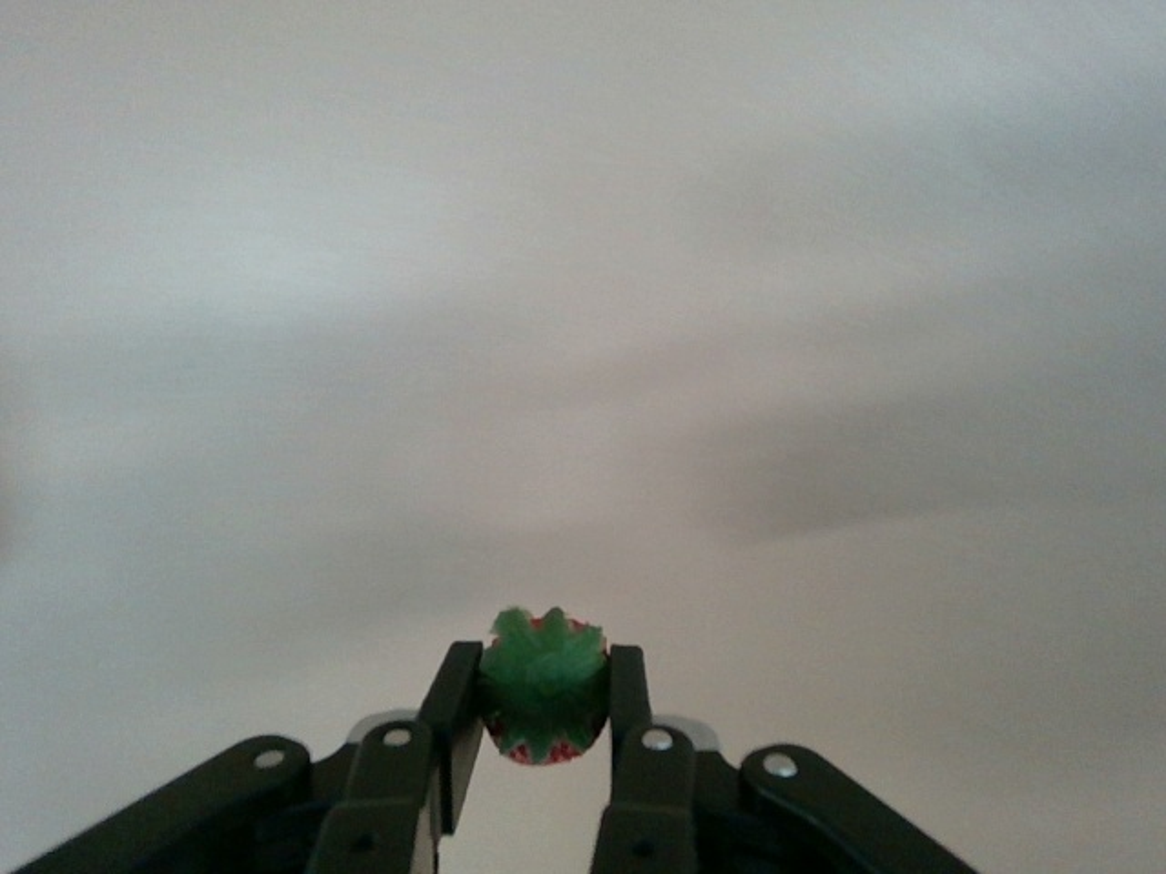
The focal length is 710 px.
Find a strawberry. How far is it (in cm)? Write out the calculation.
Position in the image: (542, 692)
Edges: (542, 616), (542, 763)
Size in pixels = 763 − 616 = 147 px
Actual size ≈ 2.9 cm
Distance from the camera = focal length × actual size / size in pixels = 710 × 2.9 / 147 = 14.0 cm
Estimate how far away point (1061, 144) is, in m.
0.213
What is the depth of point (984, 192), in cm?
21.9
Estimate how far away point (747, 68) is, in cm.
21.5
